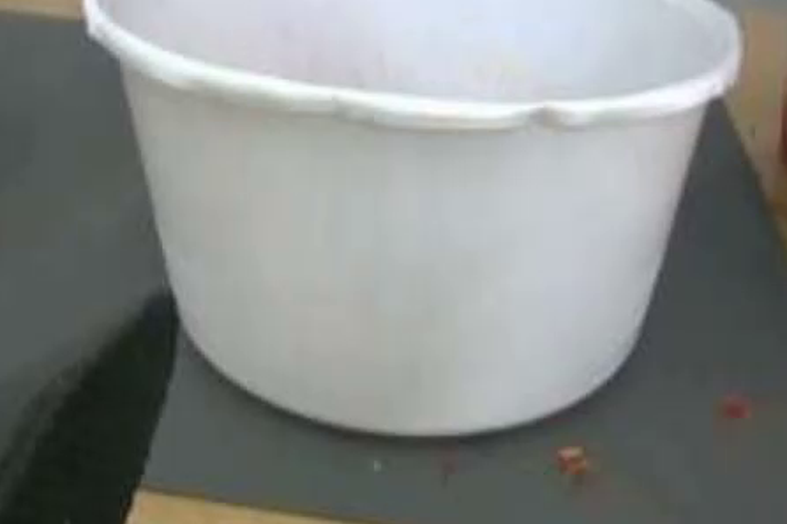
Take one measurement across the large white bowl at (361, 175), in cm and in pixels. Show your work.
Real span ≈ 16.6 cm
Endpoints: (141, 154), (675, 205)
Span in the image = √((675 - 141)² + (205 - 154)²) = 536 px
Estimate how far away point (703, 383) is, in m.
0.31
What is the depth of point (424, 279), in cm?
23.7
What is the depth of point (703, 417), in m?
0.30
